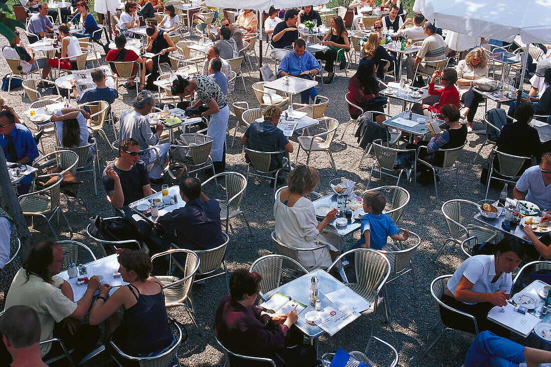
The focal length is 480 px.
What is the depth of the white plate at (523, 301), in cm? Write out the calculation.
Edges: (513, 296), (535, 306)
Physical span ≈ 20.9 cm
Span in the image = √((535 − 513)² + (306 − 296)²) = 24 px
Distance from the camera = focal length × physical span / span in the image = 480 × 20.9 / 24 = 418.0 cm
